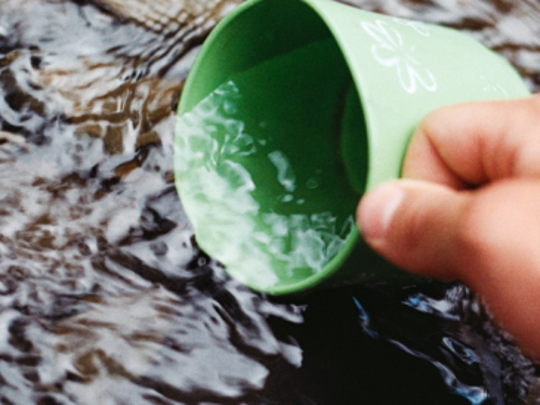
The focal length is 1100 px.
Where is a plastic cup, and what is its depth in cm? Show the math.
Pixel: (311, 132)
Edge pixels: (198, 244), (417, 22)
Apparent span = √((417 - 198)² + (244 - 22)²) = 312 px
True span ≈ 8.0 cm
Distance = focal length · true span / apparent span = 1100 · 8.0 / 312 = 28.2 cm
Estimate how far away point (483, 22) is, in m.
0.348
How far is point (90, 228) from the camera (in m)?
0.287
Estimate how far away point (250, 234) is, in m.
0.278
